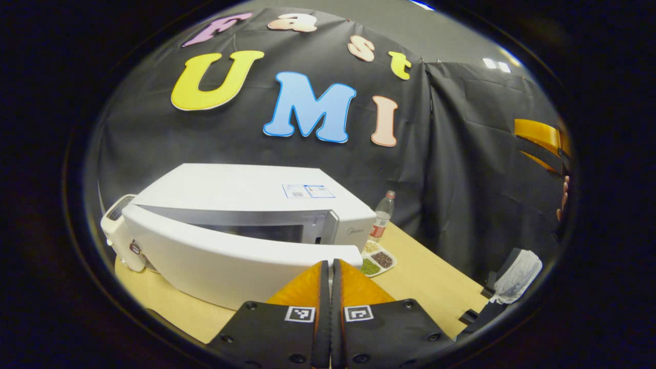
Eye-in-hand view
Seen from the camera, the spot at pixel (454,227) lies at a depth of 29.5 in.
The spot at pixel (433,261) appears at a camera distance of 18.8 in.
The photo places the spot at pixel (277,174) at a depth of 14.9 in.
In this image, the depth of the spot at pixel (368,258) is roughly 18.9 in.
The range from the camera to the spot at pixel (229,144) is 19.0 in.
